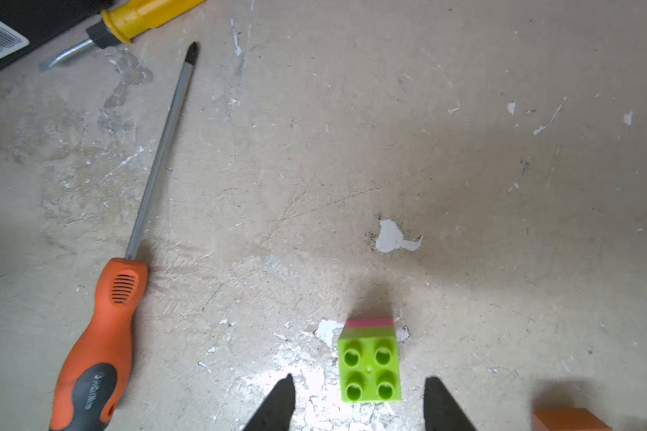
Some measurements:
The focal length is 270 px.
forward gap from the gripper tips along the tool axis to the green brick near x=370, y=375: 1.3 inches.
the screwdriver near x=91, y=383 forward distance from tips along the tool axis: 1.8 inches.
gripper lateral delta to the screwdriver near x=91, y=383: Left: 6.4 inches.
